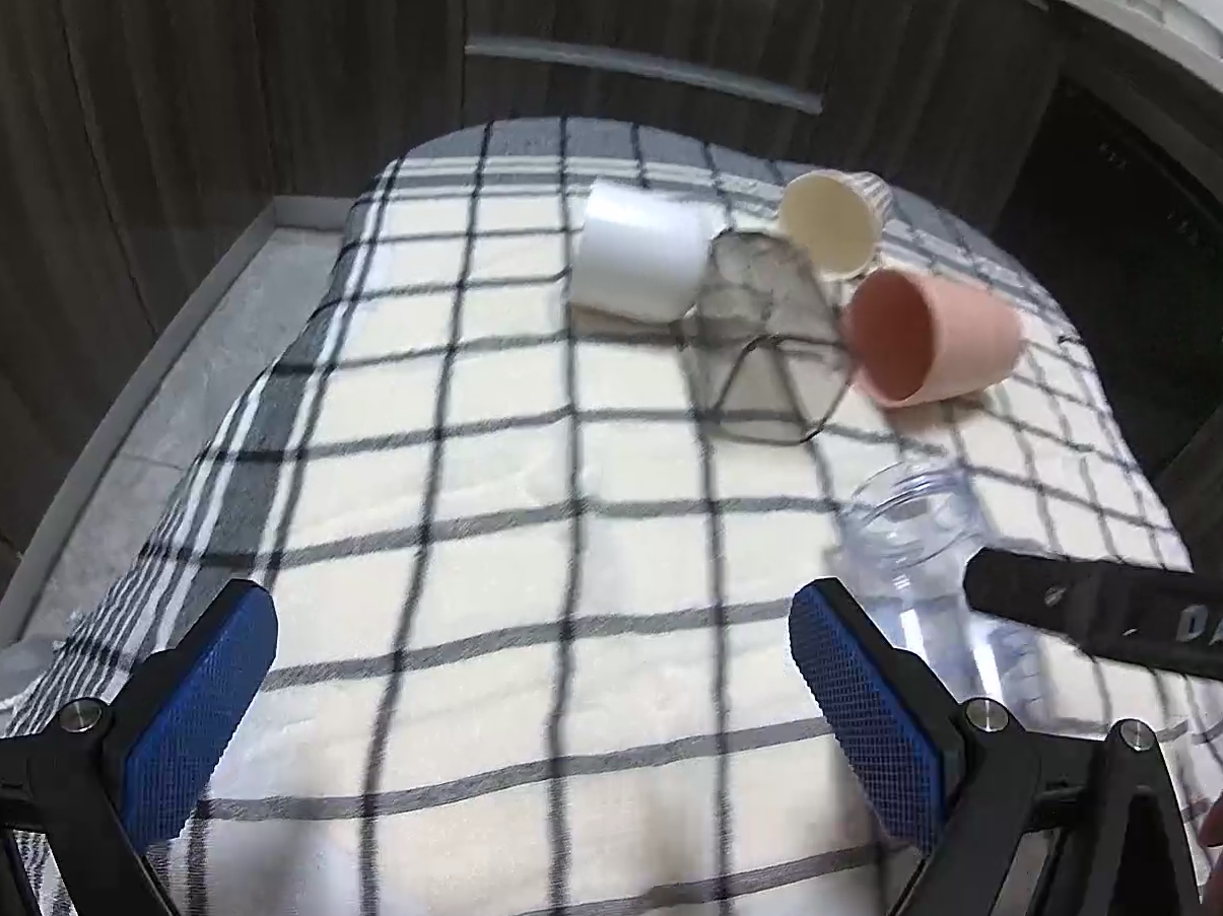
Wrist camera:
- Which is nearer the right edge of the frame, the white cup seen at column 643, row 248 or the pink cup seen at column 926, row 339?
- The pink cup.
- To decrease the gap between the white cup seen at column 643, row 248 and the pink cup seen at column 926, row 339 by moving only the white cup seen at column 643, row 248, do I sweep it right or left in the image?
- Right.
